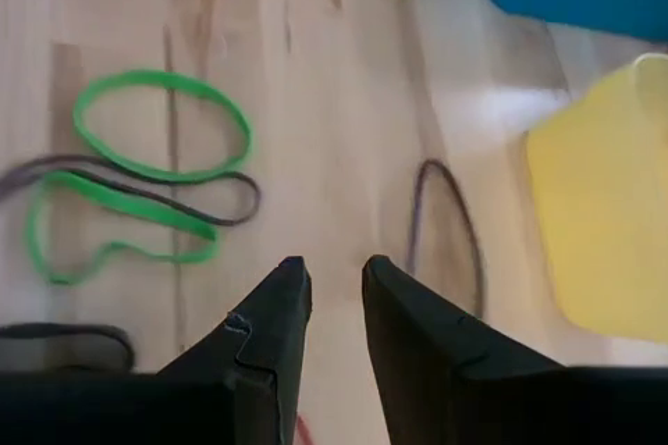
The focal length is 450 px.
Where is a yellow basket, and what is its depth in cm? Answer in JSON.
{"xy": [642, 239], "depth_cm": 18.2}
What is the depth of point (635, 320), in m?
0.189
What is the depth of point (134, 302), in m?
0.164
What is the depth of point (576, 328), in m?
0.230
